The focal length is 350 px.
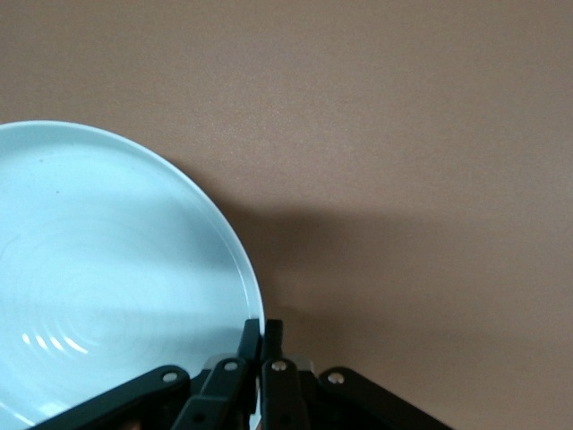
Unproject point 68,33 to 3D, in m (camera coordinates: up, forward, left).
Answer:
(0.089, 0.168, 0.108)

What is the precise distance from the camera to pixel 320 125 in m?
0.175

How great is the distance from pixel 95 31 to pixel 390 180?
0.539 feet

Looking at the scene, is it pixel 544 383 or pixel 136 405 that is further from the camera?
pixel 544 383

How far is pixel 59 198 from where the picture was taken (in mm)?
164

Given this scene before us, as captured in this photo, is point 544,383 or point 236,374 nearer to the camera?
point 236,374

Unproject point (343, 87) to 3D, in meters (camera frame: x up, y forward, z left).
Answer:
(0.065, 0.173, -0.027)

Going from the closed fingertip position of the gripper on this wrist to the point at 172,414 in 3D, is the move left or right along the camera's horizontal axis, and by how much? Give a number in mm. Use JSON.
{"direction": "left", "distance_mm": 25}

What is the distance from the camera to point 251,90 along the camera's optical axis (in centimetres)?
17.3

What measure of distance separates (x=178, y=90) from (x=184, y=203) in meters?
0.058

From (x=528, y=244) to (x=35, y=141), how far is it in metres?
0.246

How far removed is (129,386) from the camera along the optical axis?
106mm

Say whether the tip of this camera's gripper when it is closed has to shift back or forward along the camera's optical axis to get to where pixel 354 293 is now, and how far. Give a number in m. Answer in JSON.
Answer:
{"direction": "forward", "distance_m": 0.021}

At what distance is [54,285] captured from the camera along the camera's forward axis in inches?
7.01

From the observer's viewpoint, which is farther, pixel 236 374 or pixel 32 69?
pixel 32 69

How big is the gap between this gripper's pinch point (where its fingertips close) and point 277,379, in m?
0.055

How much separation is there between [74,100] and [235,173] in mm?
87

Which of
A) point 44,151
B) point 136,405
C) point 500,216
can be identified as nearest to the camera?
point 136,405

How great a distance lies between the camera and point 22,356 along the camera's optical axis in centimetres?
18.2

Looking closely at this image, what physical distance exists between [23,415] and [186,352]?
3.64 inches

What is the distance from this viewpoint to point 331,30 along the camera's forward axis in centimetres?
17.0

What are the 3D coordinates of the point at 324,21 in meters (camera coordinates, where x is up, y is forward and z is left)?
(0.096, 0.170, -0.018)

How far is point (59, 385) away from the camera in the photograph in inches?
7.27

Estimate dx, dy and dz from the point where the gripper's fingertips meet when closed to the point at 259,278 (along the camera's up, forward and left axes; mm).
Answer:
(27, 19, 5)

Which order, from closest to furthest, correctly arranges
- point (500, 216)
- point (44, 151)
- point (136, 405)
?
point (136, 405), point (44, 151), point (500, 216)

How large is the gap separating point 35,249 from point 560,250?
274 mm

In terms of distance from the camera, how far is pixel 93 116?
0.172m
